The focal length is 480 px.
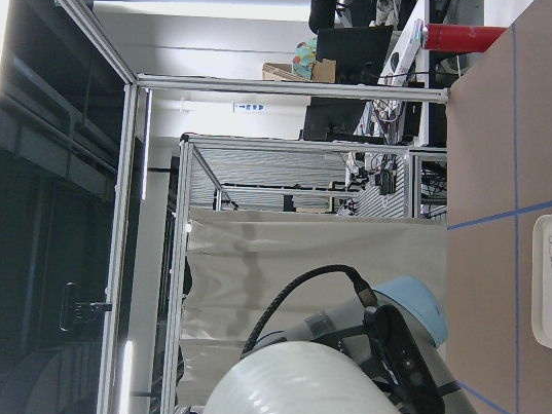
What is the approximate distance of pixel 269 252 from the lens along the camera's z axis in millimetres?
1911

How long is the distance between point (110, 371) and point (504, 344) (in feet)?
3.243

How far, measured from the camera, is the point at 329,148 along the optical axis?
81.32 inches

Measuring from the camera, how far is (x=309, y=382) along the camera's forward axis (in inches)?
7.07

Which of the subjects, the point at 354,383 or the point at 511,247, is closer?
the point at 354,383

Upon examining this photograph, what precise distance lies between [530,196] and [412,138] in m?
1.260

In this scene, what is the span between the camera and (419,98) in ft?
4.479

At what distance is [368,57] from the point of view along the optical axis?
217.0 centimetres

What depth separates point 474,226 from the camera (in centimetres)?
114.3

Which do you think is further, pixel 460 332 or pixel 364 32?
pixel 364 32

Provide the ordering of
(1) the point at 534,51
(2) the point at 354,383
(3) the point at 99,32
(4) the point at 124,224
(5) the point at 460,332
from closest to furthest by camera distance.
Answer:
(2) the point at 354,383
(1) the point at 534,51
(3) the point at 99,32
(5) the point at 460,332
(4) the point at 124,224

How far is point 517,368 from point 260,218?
1190 mm

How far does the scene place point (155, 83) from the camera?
1.391 m

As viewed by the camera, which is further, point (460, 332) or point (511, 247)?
point (460, 332)

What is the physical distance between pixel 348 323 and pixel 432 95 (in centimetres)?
114.4

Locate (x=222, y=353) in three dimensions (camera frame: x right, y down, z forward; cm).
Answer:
(-21.2, 58.3, 187.8)

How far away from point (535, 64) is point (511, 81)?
9.2cm

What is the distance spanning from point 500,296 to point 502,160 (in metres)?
0.287

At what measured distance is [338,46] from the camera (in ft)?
6.956

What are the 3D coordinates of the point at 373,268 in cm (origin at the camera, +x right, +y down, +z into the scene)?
(38.9, 24.6, 188.9)

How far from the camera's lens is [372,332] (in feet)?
1.119

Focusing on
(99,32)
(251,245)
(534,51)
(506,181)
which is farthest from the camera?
(251,245)

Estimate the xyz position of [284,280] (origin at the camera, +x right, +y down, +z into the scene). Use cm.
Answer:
(3.3, 29.7, 190.3)
